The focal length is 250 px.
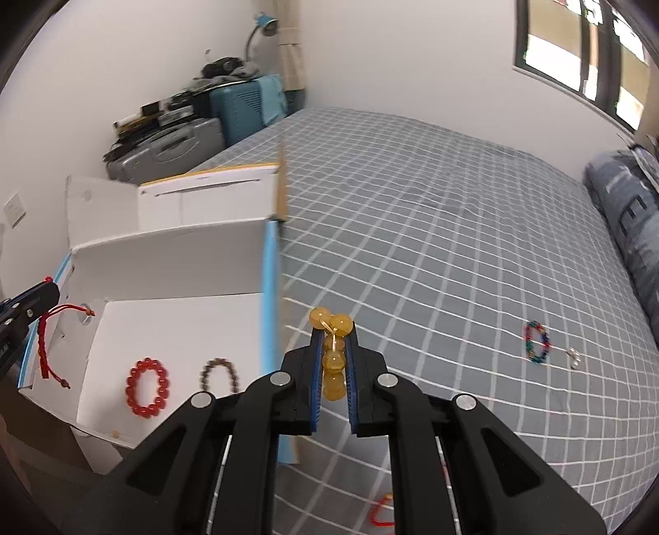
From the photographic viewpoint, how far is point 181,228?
0.249 meters

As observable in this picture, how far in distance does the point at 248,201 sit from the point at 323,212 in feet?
0.502

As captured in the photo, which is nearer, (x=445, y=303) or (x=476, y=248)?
(x=445, y=303)

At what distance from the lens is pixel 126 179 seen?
543mm

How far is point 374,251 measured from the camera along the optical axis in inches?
16.43

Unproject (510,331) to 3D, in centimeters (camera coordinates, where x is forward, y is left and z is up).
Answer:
(30.0, -25.5, -9.2)

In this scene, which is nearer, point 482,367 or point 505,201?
point 482,367

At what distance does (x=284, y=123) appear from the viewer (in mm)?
950

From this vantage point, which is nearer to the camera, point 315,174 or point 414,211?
point 414,211

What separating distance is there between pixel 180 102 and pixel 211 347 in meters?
0.980

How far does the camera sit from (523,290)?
36.1 cm

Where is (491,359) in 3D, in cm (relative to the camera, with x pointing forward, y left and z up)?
(26.8, -19.9, -11.8)

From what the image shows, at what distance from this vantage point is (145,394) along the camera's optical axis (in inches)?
8.49

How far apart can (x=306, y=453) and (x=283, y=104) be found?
1.281m

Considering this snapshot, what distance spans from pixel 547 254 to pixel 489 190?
28.3 centimetres

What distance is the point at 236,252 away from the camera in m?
0.286

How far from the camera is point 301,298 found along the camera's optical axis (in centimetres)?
33.9

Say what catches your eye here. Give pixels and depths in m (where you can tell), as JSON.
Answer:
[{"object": "yellow bead bracelet", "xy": [333, 362]}, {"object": "brown bead bracelet", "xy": [220, 375]}, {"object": "box", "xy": [164, 255], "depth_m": 0.269}, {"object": "red bead bracelet", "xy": [147, 392]}, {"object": "multicoloured bead bracelet", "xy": [536, 342]}, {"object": "grey checked bedcover", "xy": [453, 246], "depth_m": 0.441}]
